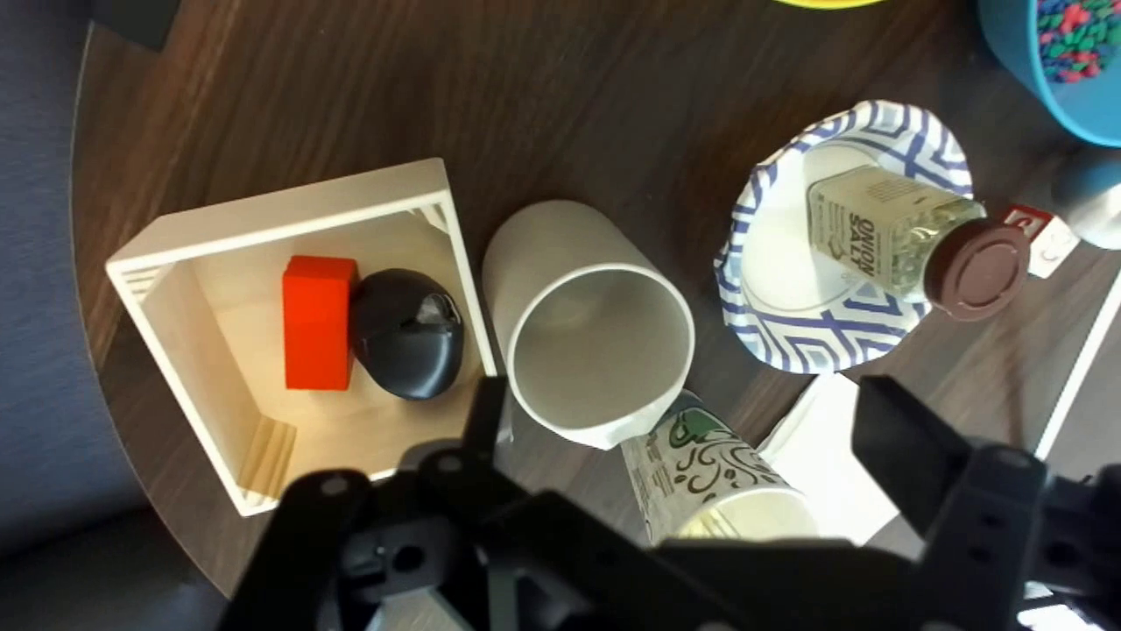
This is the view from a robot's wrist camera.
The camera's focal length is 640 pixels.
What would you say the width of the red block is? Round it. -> 3 cm
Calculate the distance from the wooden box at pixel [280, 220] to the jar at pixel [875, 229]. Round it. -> 27 cm
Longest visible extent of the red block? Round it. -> 6 cm
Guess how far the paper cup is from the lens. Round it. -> 33 cm
